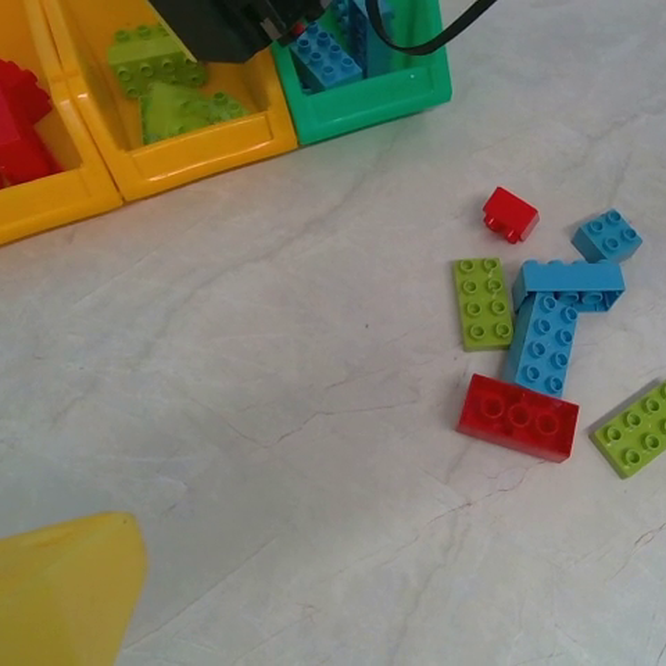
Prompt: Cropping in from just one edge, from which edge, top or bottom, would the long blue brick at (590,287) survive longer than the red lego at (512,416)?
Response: bottom

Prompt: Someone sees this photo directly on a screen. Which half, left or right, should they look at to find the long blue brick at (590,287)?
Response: right

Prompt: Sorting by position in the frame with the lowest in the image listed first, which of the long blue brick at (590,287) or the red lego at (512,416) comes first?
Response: the red lego

